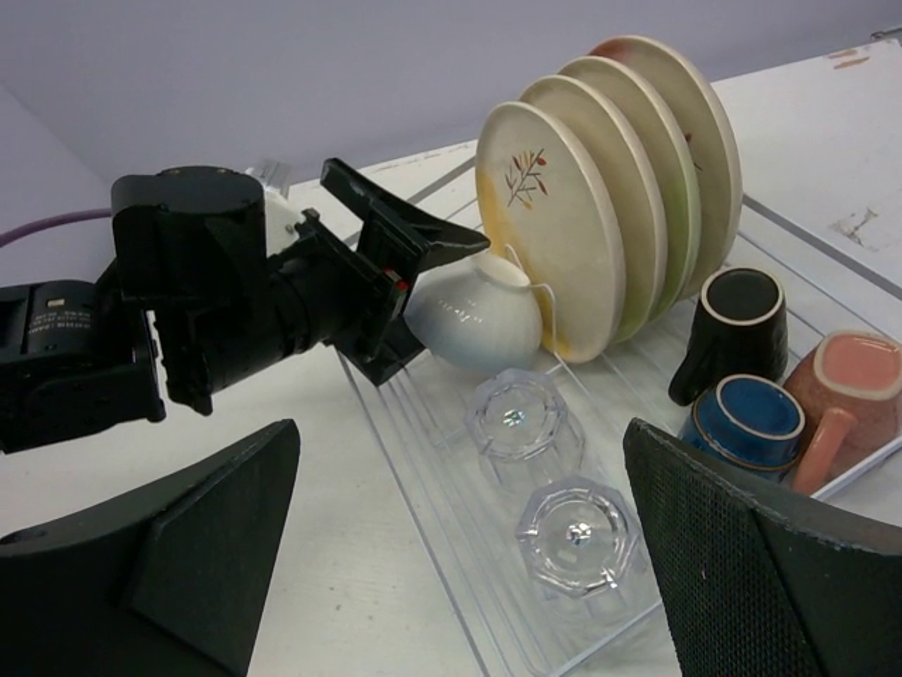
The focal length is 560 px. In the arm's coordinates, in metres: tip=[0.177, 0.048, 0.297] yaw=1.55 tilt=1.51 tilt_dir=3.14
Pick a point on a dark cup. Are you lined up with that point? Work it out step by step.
Dark cup: at (737, 337)
Going straight down, the gripper lands at: (592, 578)
Offset right in the image ≈ 0.111 m
Offset up in the image ≈ 0.143 m
Image right, in the arm's axes = (cos(yaw), sin(yaw)) = (cos(1.55), sin(1.55)) = (0.021, 1.000)
Image up, in the arm's axes = (-sin(yaw), cos(yaw)) = (-1.000, 0.021)
Move = offset right × image right + offset up × image up = 0.111 × (0.021, 1.000) + 0.143 × (-1.000, 0.021) = (-0.141, 0.114) m
Target = tip + move = (0.177, 0.048) + (-0.141, 0.114) = (0.036, 0.162) m
Distance to move = √((-0.141)² + 0.114²) = 0.181 m
Lined up (within 0.02 m)? 0.181 ≥ 0.02, so no
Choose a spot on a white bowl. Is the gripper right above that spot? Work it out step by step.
White bowl: at (471, 310)
Going straight down, the gripper lands at: (592, 578)
Offset right in the image ≈ -0.063 m
Offset up in the image ≈ 0.198 m
Image right, in the arm's axes = (cos(yaw), sin(yaw)) = (cos(1.55), sin(1.55)) = (0.021, 1.000)
Image up, in the arm's axes = (-sin(yaw), cos(yaw)) = (-1.000, 0.021)
Move = offset right × image right + offset up × image up = -0.063 × (0.021, 1.000) + 0.198 × (-1.000, 0.021) = (-0.199, -0.059) m
Target = tip + move = (0.177, 0.048) + (-0.199, -0.059) = (-0.022, -0.011) m
Distance to move = √((-0.199)² + (-0.059)²) = 0.208 m
Lined up (within 0.02 m)? 0.208 ≥ 0.02, so no
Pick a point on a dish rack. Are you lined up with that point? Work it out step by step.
Dish rack: at (517, 633)
Going straight down, the gripper lands at: (592, 578)
Offset right in the image ≈ -0.073 m
Offset up in the image ≈ -0.007 m
Image right, in the arm's axes = (cos(yaw), sin(yaw)) = (cos(1.55), sin(1.55)) = (0.021, 1.000)
Image up, in the arm's axes = (-sin(yaw), cos(yaw)) = (-1.000, 0.021)
Move = offset right × image right + offset up × image up = -0.073 × (0.021, 1.000) + (-0.007) × (-1.000, 0.021) = (0.005, -0.073) m
Target = tip + move = (0.177, 0.048) + (0.005, -0.073) = (0.182, -0.025) m
Distance to move = √(0.005² + (-0.073)²) = 0.073 m
Lined up (within 0.02 m)? 0.073 ≥ 0.02, so no
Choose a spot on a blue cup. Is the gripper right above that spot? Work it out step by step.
Blue cup: at (747, 422)
Going straight down, the gripper lands at: (592, 578)
Offset right in the image ≈ 0.098 m
Offset up in the image ≈ 0.079 m
Image right, in the arm's axes = (cos(yaw), sin(yaw)) = (cos(1.55), sin(1.55)) = (0.021, 1.000)
Image up, in the arm's axes = (-sin(yaw), cos(yaw)) = (-1.000, 0.021)
Move = offset right × image right + offset up × image up = 0.098 × (0.021, 1.000) + 0.079 × (-1.000, 0.021) = (-0.077, 0.100) m
Target = tip + move = (0.177, 0.048) + (-0.077, 0.100) = (0.100, 0.148) m
Distance to move = √((-0.077)² + 0.100²) = 0.126 m
Lined up (within 0.02 m)? 0.126 ≥ 0.02, so no
